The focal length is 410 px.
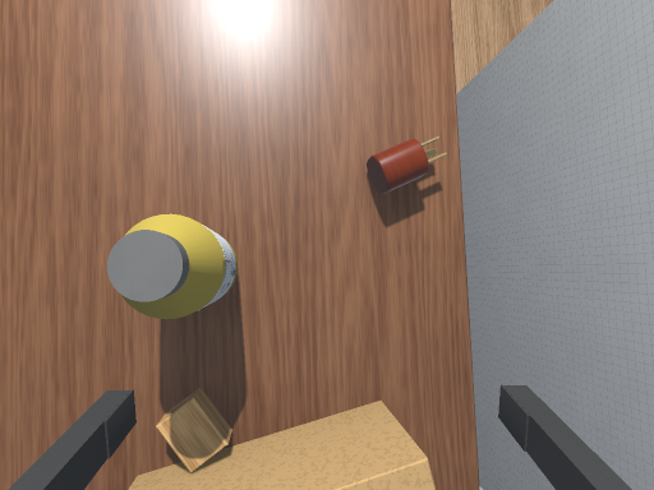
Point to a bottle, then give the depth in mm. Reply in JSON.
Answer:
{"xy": [167, 267], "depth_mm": 170}

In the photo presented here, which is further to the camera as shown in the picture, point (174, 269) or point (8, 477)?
point (8, 477)

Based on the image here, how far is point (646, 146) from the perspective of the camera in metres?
0.500

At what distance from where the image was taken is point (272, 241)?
0.298m

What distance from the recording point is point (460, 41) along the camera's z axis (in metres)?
1.206

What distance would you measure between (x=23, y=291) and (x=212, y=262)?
0.167 m

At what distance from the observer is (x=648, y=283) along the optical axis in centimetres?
50.4

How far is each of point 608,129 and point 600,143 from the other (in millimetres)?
21

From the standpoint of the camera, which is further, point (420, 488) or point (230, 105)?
point (230, 105)

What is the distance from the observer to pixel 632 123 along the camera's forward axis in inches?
20.39

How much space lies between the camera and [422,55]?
32.2 centimetres

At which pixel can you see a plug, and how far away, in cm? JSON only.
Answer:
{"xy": [400, 165], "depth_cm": 27.9}

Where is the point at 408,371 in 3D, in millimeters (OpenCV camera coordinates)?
(61, 95, 305)

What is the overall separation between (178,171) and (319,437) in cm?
20.7

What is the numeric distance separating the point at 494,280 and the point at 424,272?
614mm

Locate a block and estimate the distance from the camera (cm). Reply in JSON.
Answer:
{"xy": [194, 430], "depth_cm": 25.9}

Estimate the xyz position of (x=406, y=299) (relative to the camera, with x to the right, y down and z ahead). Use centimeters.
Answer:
(6.0, 4.1, 30.8)

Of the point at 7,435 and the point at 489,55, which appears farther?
the point at 489,55

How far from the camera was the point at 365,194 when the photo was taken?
309 mm

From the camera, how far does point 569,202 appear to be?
24.98 inches
